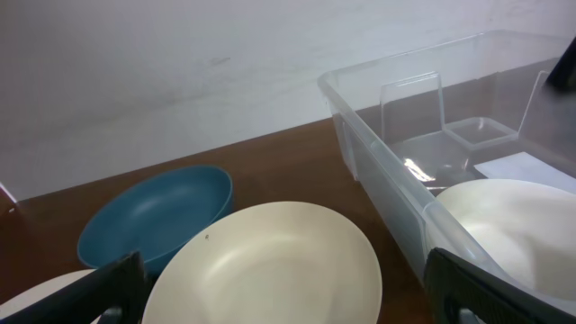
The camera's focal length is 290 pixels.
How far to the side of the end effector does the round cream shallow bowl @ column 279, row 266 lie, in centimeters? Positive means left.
1.0
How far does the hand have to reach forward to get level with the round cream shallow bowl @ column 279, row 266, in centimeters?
16.1
